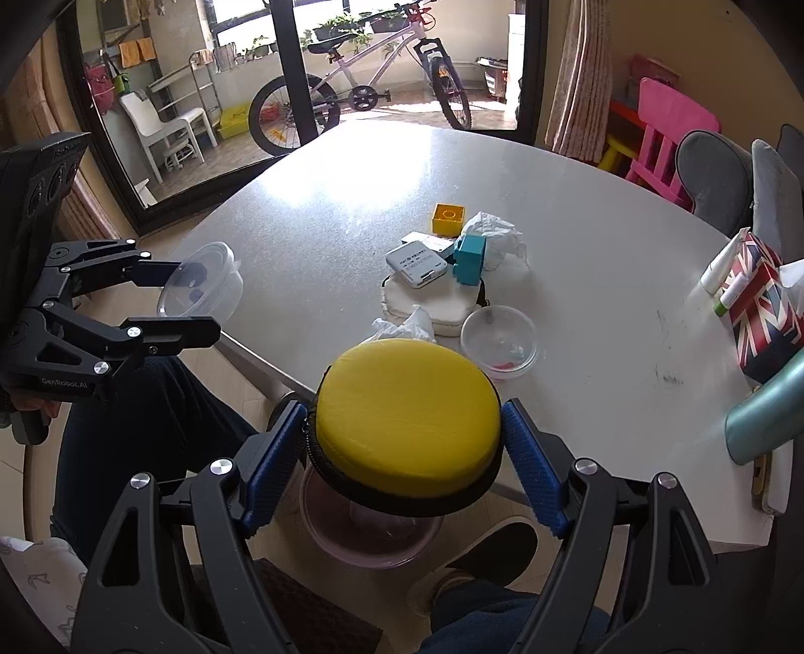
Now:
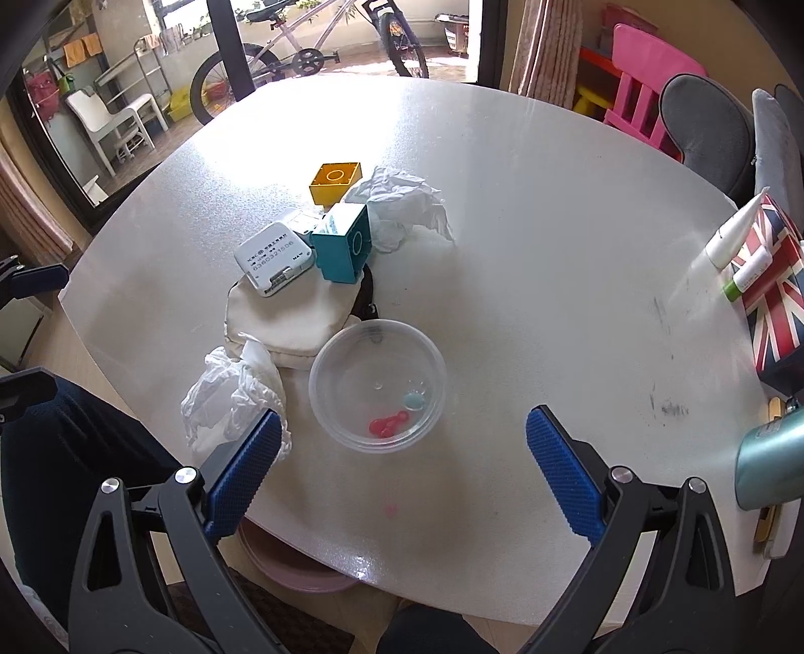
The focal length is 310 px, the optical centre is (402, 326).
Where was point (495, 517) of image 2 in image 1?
[566, 429]
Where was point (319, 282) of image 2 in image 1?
[451, 283]
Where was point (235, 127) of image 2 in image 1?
[333, 158]
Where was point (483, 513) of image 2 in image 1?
[559, 426]
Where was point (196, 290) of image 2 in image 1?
[340, 281]
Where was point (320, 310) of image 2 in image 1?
[456, 299]
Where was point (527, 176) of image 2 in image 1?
[572, 226]
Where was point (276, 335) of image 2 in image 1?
[428, 311]
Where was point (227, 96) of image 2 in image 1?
[282, 121]
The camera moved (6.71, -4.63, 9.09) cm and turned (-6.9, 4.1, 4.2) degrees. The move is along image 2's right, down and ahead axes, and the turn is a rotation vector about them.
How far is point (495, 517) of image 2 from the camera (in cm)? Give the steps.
Match in image 1: (566, 429)
Lens distortion: too large to triangulate
Depth by eye ≈ 12.0 cm
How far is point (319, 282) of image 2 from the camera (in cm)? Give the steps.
Match in image 1: (451, 283)
Lens distortion: small
With the camera's turn undone = (451, 283) rotated by (6.9, -4.1, -4.2) degrees = (425, 242)
Shift in x = 425 − 319 = 106 px
Pixels from centre = 425 − 402 = 23 px
Depth = (focal length × move right − pixels from centre × move ahead) / shift = (310 × 6.71 − 23 × 9.09) / 106 = (2080.1 − 209.07) / 106 = 1871.03 / 106 = 17.7 cm
